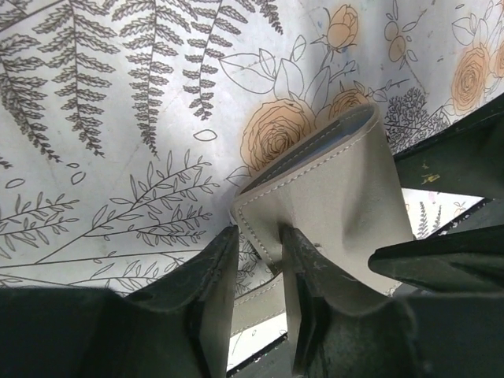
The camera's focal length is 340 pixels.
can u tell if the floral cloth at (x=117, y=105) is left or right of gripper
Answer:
left
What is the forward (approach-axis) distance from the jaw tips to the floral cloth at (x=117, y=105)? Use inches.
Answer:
~0.4 inches
